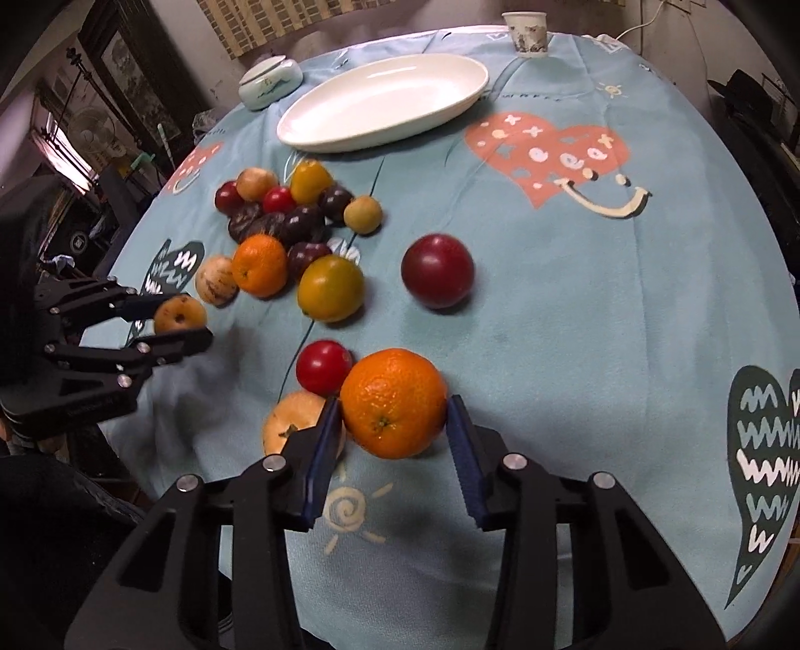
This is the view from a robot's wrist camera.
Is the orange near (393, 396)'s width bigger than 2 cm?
yep
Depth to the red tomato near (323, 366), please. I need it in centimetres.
15.3 cm
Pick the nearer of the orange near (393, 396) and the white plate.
the orange
